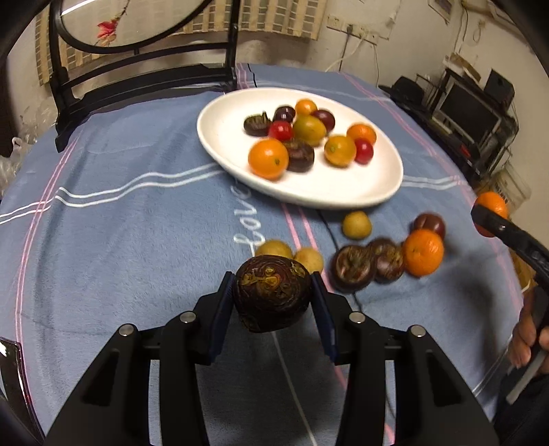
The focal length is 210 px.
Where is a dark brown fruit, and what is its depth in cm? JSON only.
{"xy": [272, 293], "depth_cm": 9.5}
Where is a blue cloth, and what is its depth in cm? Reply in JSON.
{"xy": [137, 247], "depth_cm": 14.7}
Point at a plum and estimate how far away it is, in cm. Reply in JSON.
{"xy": [429, 223], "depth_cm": 17.3}
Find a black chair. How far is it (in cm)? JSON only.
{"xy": [143, 75], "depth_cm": 25.0}
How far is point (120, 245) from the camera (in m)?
0.145
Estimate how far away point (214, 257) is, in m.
0.155
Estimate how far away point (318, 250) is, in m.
0.172
